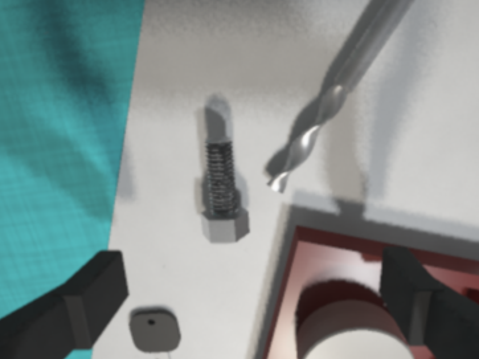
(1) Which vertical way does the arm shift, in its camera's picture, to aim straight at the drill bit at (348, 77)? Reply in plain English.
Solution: Up in the wrist-cam view.
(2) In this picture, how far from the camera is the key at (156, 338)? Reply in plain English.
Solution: Its depth is about 17 cm.
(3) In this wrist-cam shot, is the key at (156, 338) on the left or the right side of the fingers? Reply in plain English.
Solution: Hmm, left.
